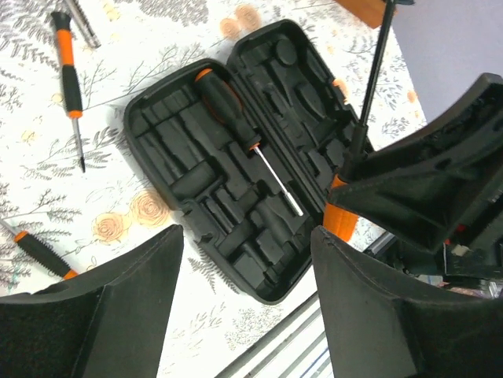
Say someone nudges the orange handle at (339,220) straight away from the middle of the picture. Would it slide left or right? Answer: Right
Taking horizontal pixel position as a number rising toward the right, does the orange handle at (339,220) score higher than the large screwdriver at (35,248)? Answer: Yes
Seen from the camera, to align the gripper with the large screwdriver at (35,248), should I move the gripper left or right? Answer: Left
